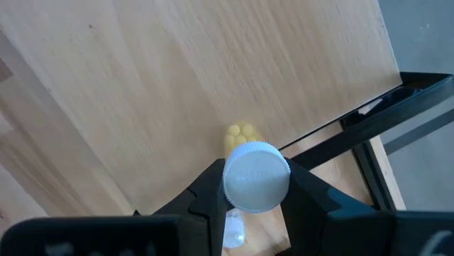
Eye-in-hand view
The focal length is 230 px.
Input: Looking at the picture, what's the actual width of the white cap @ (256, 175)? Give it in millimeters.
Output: Something like 25 mm.
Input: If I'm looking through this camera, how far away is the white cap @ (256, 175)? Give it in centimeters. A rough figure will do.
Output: I'd estimate 9 cm.
